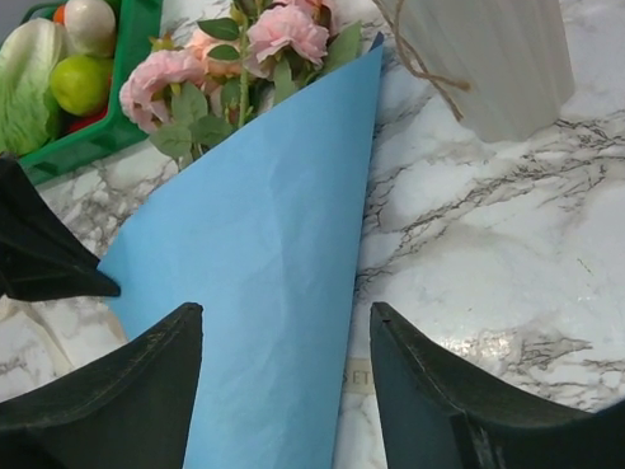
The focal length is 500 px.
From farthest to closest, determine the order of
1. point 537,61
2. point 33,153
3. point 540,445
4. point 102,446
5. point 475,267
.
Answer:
point 33,153 > point 475,267 > point 537,61 > point 102,446 > point 540,445

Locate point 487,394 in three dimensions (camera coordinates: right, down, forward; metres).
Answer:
(0.027, 0.025, 0.078)

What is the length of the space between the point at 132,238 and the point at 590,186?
0.32 metres

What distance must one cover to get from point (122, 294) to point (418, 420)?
34.4cm

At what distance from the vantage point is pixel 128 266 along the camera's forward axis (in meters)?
0.38

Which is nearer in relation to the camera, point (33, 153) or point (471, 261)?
point (471, 261)

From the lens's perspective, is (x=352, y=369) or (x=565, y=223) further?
(x=352, y=369)

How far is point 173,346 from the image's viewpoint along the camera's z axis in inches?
4.48

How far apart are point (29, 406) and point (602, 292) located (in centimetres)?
31.5

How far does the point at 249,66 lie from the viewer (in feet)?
1.47

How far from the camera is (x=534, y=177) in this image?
342mm

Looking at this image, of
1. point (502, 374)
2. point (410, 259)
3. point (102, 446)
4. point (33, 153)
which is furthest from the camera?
point (33, 153)

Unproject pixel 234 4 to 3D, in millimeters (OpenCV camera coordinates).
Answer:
(-74, -218, 476)

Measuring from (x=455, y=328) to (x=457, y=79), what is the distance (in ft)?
0.54

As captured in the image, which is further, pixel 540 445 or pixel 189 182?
pixel 189 182

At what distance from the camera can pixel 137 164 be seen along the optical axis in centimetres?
59.5

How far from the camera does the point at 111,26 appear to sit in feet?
1.86

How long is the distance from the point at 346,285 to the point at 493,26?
19.9cm

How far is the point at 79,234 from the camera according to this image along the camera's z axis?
62.5 centimetres

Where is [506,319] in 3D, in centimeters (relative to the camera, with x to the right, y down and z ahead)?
(12.7, 5.6, 32.7)

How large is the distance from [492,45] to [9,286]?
14.49 inches

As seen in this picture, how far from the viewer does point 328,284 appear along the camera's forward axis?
366 millimetres

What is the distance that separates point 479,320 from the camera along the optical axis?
33.5 centimetres
